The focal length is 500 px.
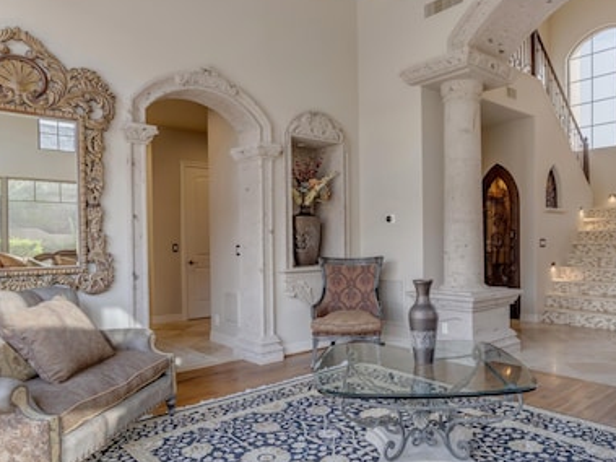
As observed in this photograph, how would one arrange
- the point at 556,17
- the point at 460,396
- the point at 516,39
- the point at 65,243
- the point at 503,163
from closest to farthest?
the point at 460,396
the point at 65,243
the point at 516,39
the point at 503,163
the point at 556,17

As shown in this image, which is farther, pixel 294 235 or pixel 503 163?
pixel 503 163

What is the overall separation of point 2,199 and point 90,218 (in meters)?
0.59

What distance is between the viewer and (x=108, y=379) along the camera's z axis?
3.08m

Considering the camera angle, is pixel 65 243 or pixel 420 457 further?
pixel 65 243

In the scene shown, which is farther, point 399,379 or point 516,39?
point 516,39

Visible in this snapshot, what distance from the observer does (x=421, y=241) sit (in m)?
5.31

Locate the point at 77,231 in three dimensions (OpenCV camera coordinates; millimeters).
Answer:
(-1811, 14, 4266)

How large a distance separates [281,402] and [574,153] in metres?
7.28

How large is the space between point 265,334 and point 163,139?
4079 millimetres

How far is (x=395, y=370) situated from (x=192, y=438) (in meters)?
1.39

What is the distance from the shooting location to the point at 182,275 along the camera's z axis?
8.09 m

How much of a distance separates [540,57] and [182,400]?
743 centimetres

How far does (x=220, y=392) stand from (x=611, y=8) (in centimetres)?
983

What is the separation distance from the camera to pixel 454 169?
17.0 ft

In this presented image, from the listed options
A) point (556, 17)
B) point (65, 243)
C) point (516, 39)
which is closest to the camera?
point (65, 243)

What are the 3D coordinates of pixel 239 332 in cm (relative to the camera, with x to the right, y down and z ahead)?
(-73, 114, 569)

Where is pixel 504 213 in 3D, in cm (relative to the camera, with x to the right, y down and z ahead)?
(313, -27, 755)

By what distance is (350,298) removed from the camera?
17.5 ft

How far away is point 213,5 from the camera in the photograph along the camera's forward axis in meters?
5.12

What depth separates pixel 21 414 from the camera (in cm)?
258

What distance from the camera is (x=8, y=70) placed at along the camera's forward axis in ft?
13.2

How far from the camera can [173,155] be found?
8107 mm
